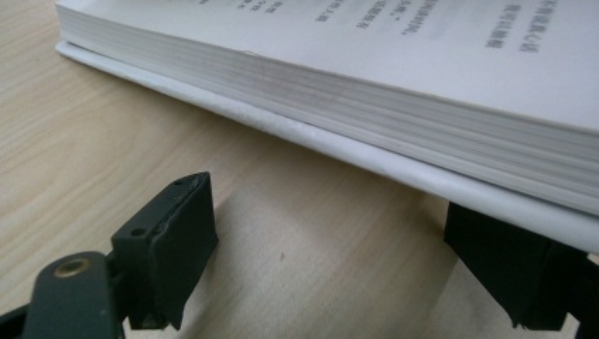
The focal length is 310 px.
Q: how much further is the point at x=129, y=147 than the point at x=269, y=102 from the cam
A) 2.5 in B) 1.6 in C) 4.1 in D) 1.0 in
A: B) 1.6 in
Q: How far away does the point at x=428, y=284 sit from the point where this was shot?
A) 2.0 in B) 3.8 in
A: B) 3.8 in
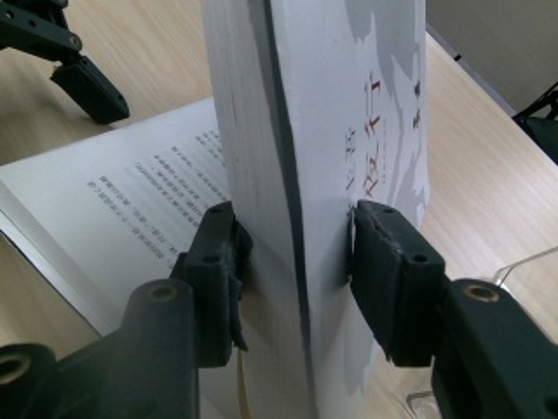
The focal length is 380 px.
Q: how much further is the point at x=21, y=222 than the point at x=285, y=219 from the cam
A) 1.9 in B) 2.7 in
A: B) 2.7 in
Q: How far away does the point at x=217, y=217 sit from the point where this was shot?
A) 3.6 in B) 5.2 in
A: A) 3.6 in
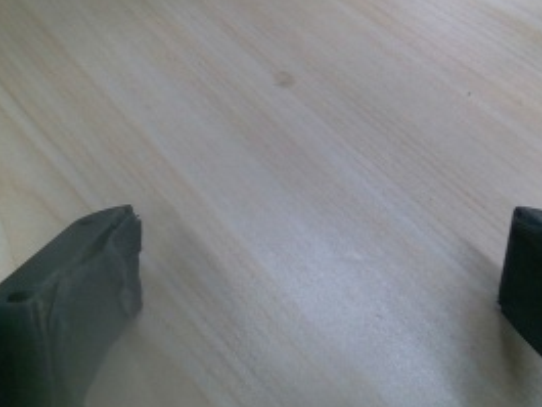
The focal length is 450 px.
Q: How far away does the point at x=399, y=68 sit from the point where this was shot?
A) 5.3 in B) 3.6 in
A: A) 5.3 in
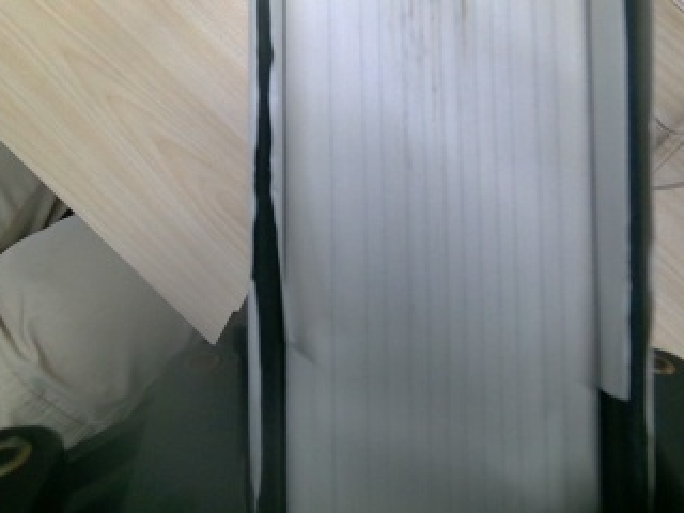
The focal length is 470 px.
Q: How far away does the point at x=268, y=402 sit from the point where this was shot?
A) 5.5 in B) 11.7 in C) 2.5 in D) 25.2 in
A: C) 2.5 in
